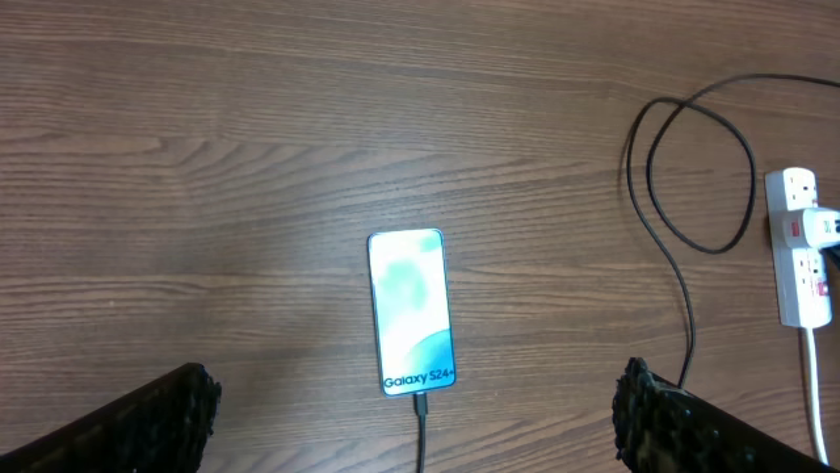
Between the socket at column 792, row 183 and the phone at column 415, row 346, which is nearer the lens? The phone
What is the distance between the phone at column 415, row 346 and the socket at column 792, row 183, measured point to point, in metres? About 0.536 metres
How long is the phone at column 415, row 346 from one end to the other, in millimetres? About 157 millimetres
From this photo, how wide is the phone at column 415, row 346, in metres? About 0.075 metres
